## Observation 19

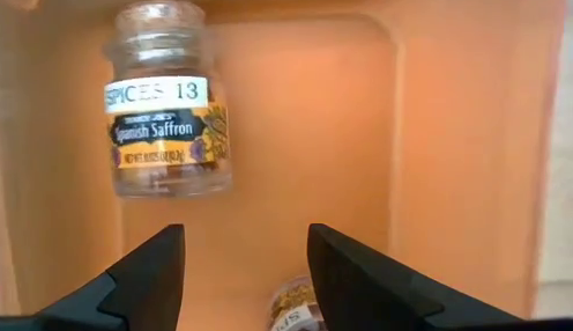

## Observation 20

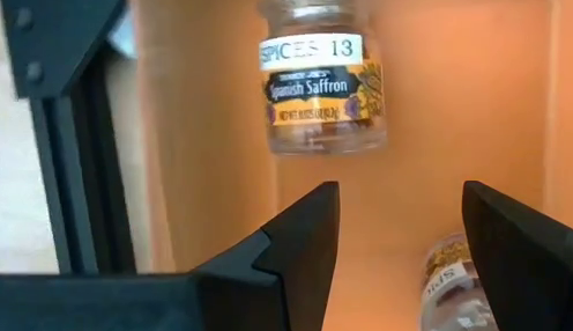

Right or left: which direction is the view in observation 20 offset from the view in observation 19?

left

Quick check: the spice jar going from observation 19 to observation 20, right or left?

right

